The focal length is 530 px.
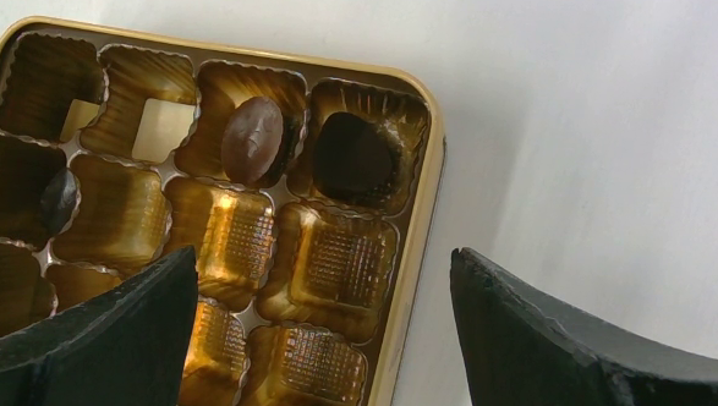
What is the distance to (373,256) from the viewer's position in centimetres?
21.7

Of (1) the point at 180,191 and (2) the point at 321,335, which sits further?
(2) the point at 321,335

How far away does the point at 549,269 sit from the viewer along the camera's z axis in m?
0.211

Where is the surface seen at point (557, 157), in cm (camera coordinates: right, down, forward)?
(7.8, -1.8, 21.3)

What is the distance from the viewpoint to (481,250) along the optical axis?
217mm

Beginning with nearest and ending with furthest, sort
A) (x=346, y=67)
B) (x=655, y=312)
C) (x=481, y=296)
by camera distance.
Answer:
(x=481, y=296), (x=346, y=67), (x=655, y=312)

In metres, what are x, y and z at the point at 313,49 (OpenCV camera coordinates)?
(-0.020, -0.069, 0.235)

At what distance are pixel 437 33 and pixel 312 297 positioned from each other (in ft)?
0.403

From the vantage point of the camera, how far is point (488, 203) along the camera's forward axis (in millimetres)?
217

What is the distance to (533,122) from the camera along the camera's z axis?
0.215 m

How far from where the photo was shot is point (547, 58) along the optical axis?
0.708 feet

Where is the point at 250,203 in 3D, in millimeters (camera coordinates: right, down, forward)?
(-46, 0, 222)

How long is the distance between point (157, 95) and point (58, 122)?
4.7 cm

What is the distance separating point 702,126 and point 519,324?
153 millimetres

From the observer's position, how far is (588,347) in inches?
3.15

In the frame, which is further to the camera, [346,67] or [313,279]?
[313,279]

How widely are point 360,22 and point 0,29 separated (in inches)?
7.78

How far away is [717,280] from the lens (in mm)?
200

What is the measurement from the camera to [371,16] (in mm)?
231

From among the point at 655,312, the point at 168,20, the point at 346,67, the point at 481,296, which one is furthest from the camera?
the point at 168,20

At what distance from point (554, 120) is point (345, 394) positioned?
13.8 cm

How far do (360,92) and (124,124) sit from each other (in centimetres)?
10.3
